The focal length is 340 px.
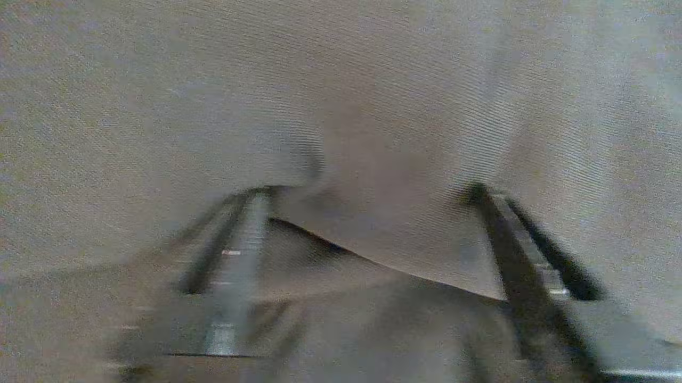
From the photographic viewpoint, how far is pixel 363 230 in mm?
130

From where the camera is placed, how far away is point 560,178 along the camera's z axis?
129 mm

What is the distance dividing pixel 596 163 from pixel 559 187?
0.02m

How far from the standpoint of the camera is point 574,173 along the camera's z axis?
130 millimetres

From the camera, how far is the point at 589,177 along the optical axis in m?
0.13

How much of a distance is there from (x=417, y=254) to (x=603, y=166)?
80mm

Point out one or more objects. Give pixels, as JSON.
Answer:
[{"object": "fabric", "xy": [373, 106]}]

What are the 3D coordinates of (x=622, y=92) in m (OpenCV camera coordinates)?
(0.104, -0.038, 0.127)

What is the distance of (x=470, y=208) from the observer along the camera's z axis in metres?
0.12

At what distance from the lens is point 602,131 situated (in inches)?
5.10

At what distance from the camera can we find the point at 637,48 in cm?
12.4

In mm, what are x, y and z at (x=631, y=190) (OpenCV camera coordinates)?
(113, -1, 134)

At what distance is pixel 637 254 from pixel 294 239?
13.6 cm

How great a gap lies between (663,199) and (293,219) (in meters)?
0.14

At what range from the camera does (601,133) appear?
0.426 ft
